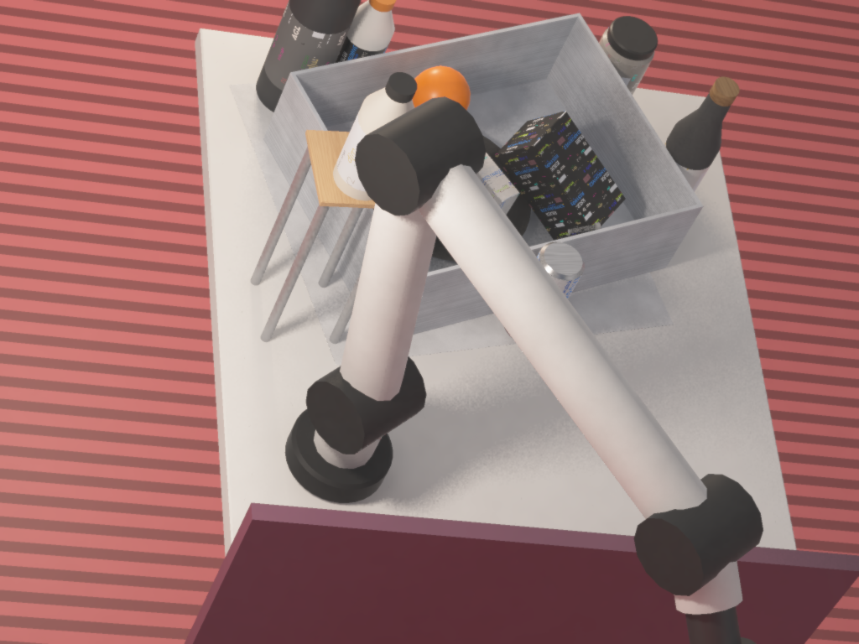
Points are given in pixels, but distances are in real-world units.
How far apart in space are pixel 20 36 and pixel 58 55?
0.212 feet

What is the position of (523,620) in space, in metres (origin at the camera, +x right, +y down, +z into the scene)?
(0.101, 0.321, 3.107)

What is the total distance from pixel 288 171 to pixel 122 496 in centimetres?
83.1

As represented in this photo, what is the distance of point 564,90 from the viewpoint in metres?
3.507

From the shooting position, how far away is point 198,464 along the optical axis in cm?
405.1

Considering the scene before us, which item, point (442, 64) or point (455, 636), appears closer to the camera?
point (455, 636)

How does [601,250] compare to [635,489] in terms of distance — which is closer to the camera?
[635,489]

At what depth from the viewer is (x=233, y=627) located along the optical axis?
10.050 feet

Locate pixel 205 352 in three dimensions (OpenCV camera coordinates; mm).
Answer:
(-323, 44, 4170)

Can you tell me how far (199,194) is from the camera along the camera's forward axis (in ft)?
14.241

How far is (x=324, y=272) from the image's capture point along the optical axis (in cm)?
322.5

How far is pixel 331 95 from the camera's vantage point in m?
3.327

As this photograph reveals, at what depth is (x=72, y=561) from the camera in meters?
3.897

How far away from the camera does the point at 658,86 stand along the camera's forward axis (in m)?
4.774

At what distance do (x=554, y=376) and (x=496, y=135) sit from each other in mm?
744

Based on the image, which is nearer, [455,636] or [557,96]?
[455,636]

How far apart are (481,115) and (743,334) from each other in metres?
0.411
